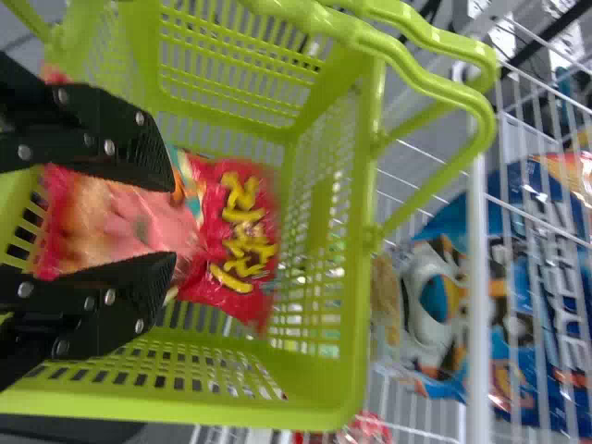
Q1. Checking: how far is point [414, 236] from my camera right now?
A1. Measured from the camera, point [414, 236] is 495mm away.

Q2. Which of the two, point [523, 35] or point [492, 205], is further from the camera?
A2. Of point [523, 35] and point [492, 205], the one sitting further away is point [523, 35].

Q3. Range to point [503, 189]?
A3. The distance from the camera to point [503, 189] is 393mm.

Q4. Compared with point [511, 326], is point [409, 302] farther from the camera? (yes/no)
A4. yes

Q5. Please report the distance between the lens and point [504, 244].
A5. Seen from the camera, point [504, 244] lies at a depth of 380mm.

